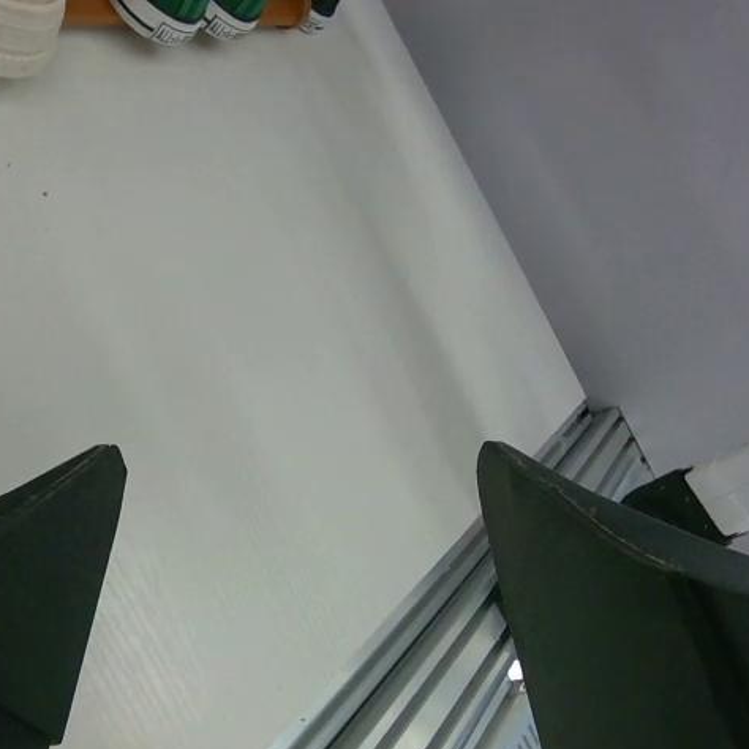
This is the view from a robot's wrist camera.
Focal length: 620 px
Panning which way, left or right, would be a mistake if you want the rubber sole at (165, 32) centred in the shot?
Right
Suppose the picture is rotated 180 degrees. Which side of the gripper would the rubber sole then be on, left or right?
Right
